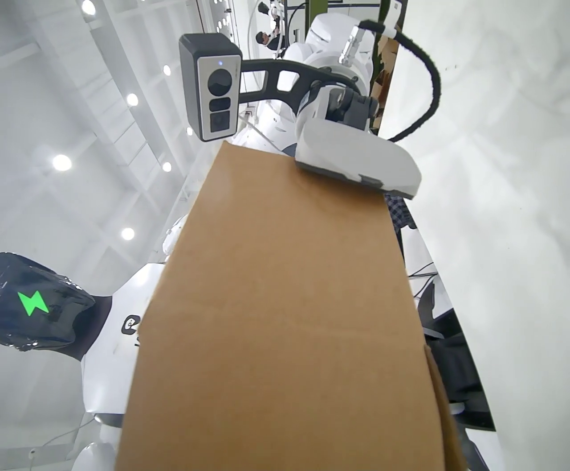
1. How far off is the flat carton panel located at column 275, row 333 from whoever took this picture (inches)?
It's roughly 2.3 inches from the lens.
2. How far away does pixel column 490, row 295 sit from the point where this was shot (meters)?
It's roughly 0.243 meters from the lens.
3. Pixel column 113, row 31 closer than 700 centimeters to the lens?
Yep.
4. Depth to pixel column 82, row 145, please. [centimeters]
The depth is 325.9 centimeters.
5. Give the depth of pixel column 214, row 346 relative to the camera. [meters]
Looks like 0.056 meters.
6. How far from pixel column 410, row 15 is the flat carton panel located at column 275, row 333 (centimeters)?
approx 55.5 centimeters
